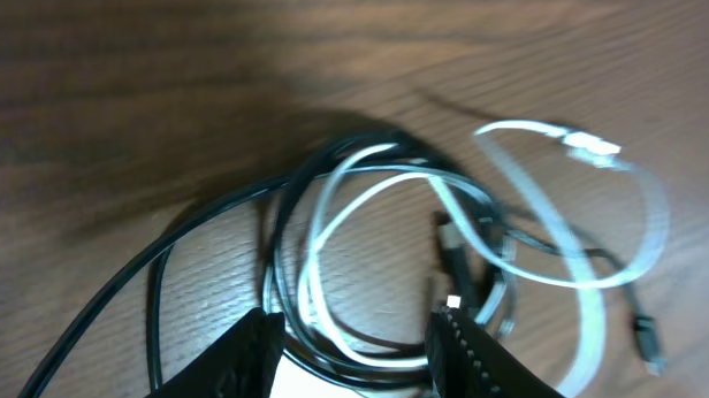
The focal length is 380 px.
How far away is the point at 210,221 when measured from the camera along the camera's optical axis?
147mm

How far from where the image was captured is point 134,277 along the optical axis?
5.48 inches

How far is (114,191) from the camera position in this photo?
0.135 metres

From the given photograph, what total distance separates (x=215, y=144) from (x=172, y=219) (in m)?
0.033

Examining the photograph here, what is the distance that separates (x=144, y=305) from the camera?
0.141 m

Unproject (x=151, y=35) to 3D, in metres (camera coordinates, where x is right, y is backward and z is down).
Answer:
(-0.074, -0.135, -0.059)

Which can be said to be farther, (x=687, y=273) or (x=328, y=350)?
(x=687, y=273)

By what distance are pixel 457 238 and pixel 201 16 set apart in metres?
0.148

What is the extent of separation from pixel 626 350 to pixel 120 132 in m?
0.310

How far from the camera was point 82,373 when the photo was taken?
0.136 metres

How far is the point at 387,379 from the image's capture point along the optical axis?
17.9 cm

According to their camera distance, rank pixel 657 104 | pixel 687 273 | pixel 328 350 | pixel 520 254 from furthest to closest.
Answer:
pixel 687 273 → pixel 657 104 → pixel 520 254 → pixel 328 350

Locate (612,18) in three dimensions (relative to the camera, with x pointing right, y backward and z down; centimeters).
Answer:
(15.0, -21.3, -10.5)

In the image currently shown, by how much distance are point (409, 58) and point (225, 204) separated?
0.340ft

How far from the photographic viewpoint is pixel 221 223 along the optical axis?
14.8 cm

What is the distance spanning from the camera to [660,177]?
0.785 ft

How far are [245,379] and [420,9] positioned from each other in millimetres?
165

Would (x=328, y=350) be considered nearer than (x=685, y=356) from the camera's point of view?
Yes

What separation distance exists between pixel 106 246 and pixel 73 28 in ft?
0.250

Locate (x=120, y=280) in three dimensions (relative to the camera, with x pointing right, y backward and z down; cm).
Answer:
(-8.6, -13.6, 3.0)

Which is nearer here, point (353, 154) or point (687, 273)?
point (353, 154)

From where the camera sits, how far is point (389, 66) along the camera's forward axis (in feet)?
0.550

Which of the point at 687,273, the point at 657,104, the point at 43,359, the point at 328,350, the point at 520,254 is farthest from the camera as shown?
the point at 687,273
